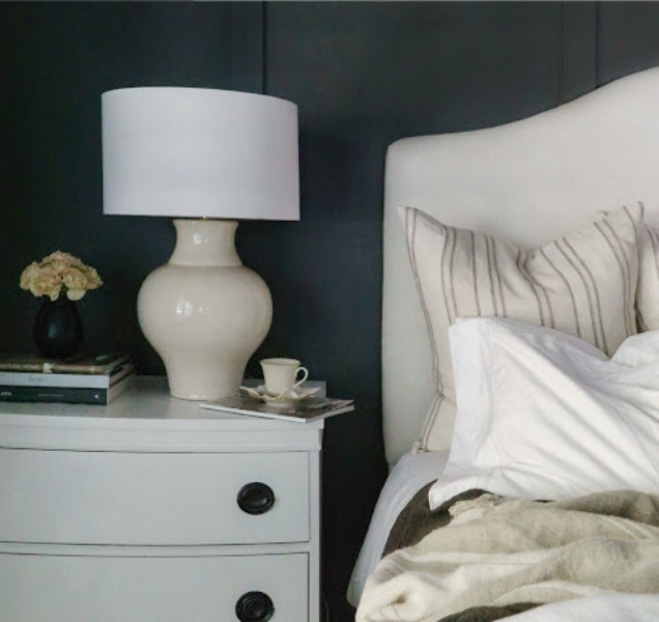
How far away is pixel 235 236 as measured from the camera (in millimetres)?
2258

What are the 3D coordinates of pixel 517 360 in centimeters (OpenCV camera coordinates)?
(32, 8, 158)

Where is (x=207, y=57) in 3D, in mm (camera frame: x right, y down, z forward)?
(-292, -608, 2258)

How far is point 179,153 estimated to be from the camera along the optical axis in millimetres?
1798

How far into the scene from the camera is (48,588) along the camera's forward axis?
5.81 ft

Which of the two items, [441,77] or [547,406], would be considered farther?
[441,77]

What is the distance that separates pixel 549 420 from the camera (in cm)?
149

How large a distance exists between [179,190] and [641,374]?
35.6 inches

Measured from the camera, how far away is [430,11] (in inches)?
88.8

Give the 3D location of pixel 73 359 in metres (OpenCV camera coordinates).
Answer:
(-0.54, 0.10, 2.00)

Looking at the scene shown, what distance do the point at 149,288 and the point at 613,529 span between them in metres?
1.12

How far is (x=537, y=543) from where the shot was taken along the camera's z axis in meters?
1.16

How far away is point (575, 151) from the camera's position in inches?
82.2

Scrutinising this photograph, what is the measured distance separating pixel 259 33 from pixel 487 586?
157 centimetres

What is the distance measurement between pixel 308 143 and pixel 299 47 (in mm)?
231

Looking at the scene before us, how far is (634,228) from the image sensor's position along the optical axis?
1.83 m

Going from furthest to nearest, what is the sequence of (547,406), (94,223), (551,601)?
1. (94,223)
2. (547,406)
3. (551,601)

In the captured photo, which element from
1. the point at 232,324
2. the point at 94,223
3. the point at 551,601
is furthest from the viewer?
the point at 94,223

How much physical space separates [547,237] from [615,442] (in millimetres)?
742

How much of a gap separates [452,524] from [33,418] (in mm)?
869

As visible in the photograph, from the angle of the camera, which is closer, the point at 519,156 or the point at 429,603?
the point at 429,603

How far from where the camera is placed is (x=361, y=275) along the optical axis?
2.27 meters
